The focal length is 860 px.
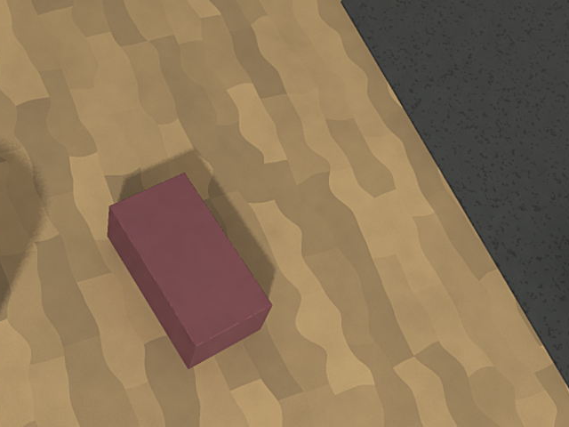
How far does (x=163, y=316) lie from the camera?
44.9cm

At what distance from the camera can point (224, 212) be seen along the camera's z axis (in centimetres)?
50.2

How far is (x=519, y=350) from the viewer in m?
0.498

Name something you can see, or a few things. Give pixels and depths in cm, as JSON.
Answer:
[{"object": "block", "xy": [187, 269], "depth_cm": 44.0}]

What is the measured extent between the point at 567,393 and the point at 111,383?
0.833 ft

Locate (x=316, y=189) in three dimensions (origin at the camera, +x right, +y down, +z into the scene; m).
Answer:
(0.019, -0.015, 0.523)

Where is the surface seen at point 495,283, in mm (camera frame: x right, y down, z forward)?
(125, 41, 517)

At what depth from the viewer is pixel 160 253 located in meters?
0.441

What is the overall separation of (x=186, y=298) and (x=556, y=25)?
364 millimetres

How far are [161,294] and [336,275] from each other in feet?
0.364

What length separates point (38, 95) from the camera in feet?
1.685

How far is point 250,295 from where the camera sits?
0.440 metres

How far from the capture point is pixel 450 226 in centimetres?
53.0

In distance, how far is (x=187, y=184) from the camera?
0.464 m
